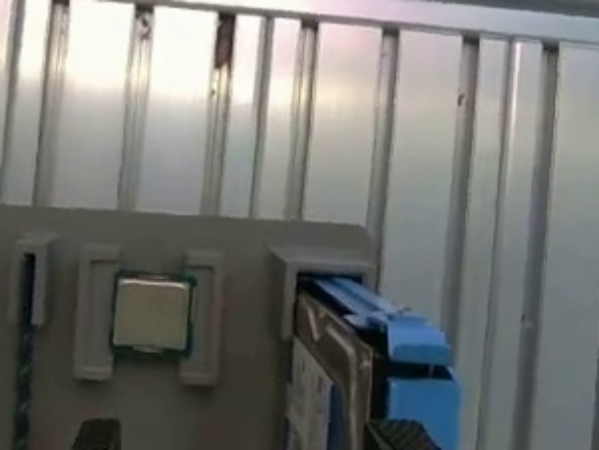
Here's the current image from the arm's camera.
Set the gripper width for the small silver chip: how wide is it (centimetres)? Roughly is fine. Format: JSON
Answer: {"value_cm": 3}
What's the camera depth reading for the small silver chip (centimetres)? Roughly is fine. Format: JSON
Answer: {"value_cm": 35}
